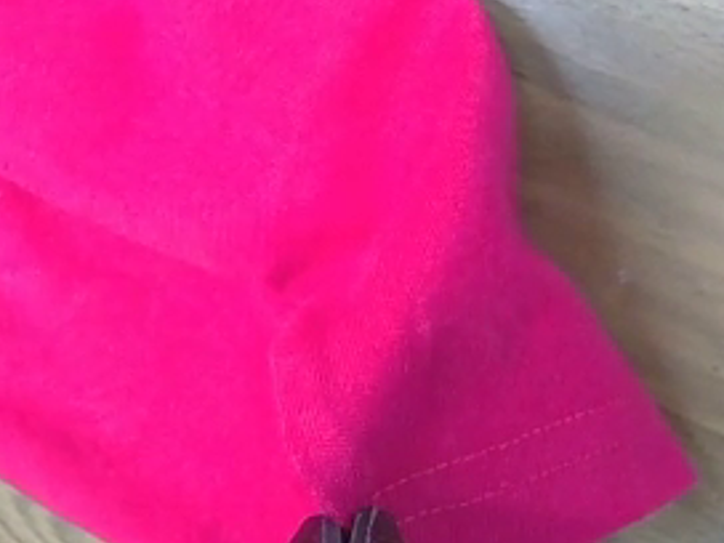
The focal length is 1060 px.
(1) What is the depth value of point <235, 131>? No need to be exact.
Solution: 20 cm
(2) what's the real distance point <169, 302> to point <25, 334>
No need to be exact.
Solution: 3 cm
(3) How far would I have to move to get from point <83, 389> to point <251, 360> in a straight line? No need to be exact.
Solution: 4 cm
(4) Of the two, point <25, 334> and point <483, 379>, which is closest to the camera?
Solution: Point <483, 379>
